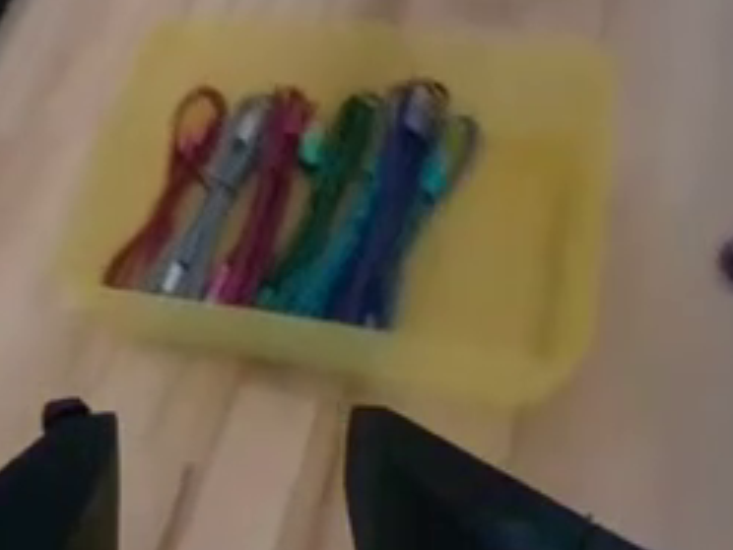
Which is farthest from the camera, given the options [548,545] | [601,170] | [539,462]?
[601,170]

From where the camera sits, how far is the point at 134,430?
48.9 cm

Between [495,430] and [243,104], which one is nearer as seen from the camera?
[495,430]

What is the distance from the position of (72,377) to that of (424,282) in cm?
19.7

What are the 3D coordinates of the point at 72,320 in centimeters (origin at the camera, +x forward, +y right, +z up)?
(52.3, -16.7, -2.6)

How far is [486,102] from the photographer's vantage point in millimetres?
566

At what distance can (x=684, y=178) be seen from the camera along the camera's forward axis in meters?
0.561

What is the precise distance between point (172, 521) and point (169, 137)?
0.764 ft

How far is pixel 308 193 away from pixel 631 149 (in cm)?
17.8

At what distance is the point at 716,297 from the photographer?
20.64 inches

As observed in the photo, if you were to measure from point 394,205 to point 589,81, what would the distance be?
0.118 meters

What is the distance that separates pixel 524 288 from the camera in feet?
1.733

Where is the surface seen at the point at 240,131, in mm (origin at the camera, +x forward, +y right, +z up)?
(563, -75, 84)

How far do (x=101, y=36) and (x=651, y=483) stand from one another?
43.3cm

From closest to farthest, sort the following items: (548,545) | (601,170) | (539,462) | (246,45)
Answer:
1. (548,545)
2. (539,462)
3. (601,170)
4. (246,45)

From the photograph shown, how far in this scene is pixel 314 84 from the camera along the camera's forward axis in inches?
23.08

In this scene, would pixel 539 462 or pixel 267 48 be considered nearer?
pixel 539 462

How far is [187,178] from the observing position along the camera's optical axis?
56.1 centimetres

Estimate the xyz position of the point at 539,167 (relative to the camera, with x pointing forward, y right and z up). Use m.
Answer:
(0.565, 0.091, 0.060)

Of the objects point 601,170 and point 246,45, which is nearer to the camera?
point 601,170

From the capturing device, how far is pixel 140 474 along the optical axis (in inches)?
18.76

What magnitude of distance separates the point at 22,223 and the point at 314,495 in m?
0.246

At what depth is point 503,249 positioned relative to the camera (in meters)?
0.540
